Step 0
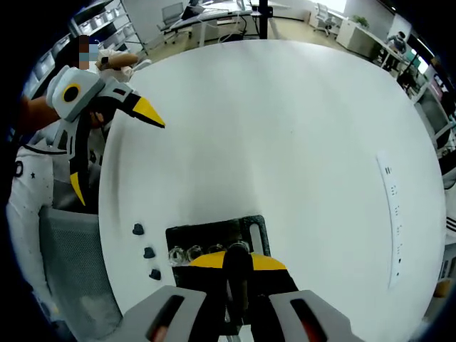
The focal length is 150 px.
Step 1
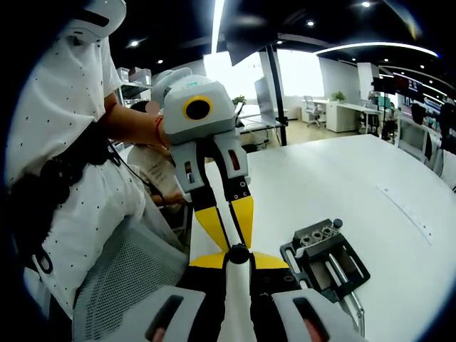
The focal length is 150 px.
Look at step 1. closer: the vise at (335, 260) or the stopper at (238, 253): The stopper
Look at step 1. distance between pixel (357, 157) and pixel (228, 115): 0.645 m
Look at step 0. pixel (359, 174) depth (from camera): 0.192 m
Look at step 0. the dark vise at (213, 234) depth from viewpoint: 0.148 m
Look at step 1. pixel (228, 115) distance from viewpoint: 0.139 m
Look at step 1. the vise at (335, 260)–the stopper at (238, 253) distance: 0.181 m
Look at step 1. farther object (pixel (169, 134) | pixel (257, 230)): Pixel (257, 230)
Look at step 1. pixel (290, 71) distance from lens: 3.515 m
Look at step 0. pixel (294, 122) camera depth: 0.226 m
